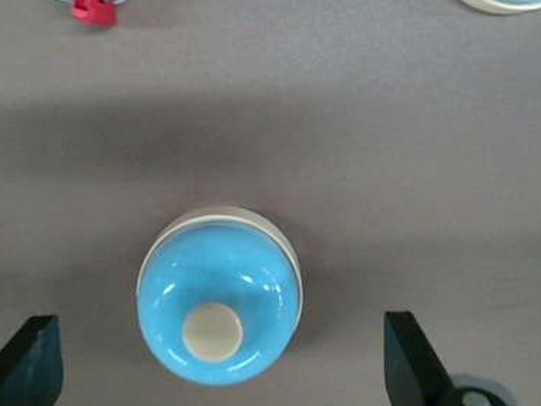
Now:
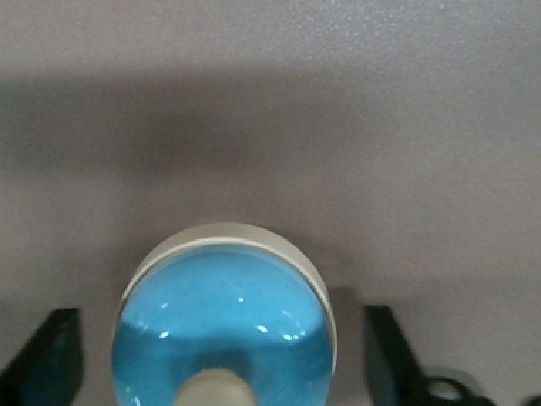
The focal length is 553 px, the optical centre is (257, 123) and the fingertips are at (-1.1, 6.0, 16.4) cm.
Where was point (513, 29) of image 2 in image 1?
[429, 61]
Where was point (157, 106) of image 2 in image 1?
[169, 120]
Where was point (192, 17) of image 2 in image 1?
[195, 55]
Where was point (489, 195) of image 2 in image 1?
[415, 184]
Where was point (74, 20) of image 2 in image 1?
[108, 57]
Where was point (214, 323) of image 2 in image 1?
[211, 275]
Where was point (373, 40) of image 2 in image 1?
[327, 70]
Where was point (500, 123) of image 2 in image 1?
[422, 130]
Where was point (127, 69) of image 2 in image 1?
[147, 93]
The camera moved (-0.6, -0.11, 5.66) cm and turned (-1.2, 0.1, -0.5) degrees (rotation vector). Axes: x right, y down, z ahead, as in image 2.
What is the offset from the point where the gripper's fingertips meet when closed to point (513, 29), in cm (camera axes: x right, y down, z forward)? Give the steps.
In image 1: (429, 61)
Lens distortion: small
With the camera's turn undone = (429, 61) rotated by (1.2, -0.1, 0.5) degrees = (429, 51)
Disparity in x = 429 − 513 = -84 px
Pixels from centre = 429 − 257 = 172 px
Depth = (focal length × move right − pixels from centre × move ahead) / disparity = (553 × (-0.6) − 172 × 5.66) / (-84) = (-331.8 − 973.52) / (-84) = -1305.32 / (-84) = 15.5 cm
Right of the camera = (x − centre x) × depth / focal length = (513 − 257) × 15.5 / 553 = 7.2 cm
Down from the camera = (y − centre y) × depth / focal length = (29 − 123) × 15.5 / 553 = -2.6 cm
From the fingertips = (right, down, depth) − fingertips = (7.2, -2.6, 15.5) − (-1.1, 6.0, 16.4) = (8.3, -8.6, -0.9) cm
Between the fingers? no
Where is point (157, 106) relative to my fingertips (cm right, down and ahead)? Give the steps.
In image 1: (169, 120)
Lens distortion: small
With the camera's turn undone = (169, 120) rotated by (1.2, -0.1, 0.5) degrees = (168, 108)
Disparity in x = 168 − 157 = 11 px
Pixels from centre = 168 − 257 = -89 px
Depth = (focal length × move right − pixels from centre × move ahead) / disparity = (553 × (-0.6) − (-89) × 5.66) / 11 = (-331.8 − (-503.74)) / 11 = 171.94 / 11 = 15.6 cm
Right of the camera = (x − centre x) × depth / focal length = (157 − 257) × 15.6 / 553 = -2.8 cm
Down from the camera = (y − centre y) × depth / focal length = (106 − 123) × 15.6 / 553 = -0.5 cm
From the fingertips = (right, down, depth) − fingertips = (-2.8, -0.5, 15.6) − (-1.1, 6.0, 16.4) = (-1.7, -6.5, -0.8) cm
Between the fingers? no
